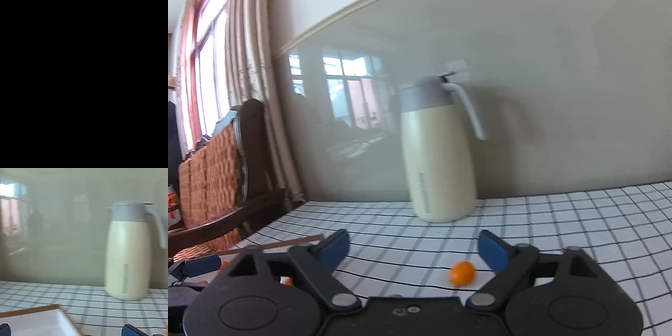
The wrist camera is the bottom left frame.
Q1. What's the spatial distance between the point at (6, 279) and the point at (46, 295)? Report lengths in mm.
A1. 276 millimeters

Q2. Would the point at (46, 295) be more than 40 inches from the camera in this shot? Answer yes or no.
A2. no

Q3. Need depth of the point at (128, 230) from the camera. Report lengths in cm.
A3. 43.3 centimeters

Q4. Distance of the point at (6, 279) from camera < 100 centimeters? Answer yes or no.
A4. yes

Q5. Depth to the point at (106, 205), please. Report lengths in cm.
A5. 56.6 centimeters

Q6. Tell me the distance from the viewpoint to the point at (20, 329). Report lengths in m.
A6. 0.293 meters

